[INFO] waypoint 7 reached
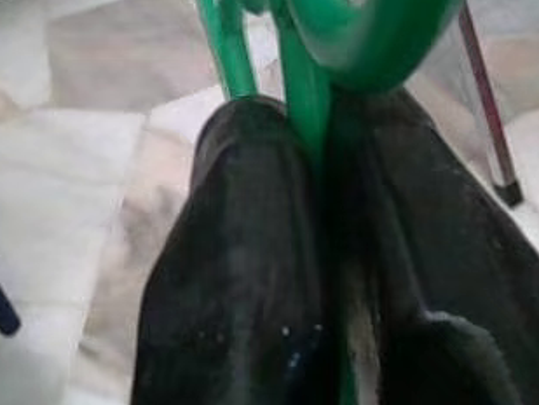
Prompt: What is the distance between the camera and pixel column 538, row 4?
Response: 43.6 inches.

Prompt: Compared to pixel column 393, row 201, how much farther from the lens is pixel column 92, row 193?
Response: 36.0 inches.

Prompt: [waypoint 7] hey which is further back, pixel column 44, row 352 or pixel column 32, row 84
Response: Pixel column 32, row 84.

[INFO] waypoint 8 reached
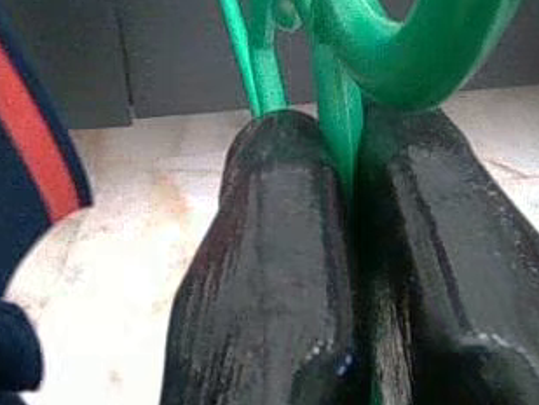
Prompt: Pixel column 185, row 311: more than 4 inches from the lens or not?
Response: Nope.

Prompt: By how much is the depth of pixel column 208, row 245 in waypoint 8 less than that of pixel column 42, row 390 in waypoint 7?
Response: 30.5 inches.

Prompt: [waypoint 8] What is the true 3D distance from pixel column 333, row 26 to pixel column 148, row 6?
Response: 27.6 inches.

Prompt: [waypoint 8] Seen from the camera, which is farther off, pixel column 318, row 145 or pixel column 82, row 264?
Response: Pixel column 82, row 264.

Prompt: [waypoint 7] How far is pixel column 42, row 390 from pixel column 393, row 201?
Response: 33.8 inches.

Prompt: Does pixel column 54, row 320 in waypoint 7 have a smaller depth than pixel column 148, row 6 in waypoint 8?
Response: Nope.

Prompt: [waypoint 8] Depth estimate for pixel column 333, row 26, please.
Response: 2.8 inches.

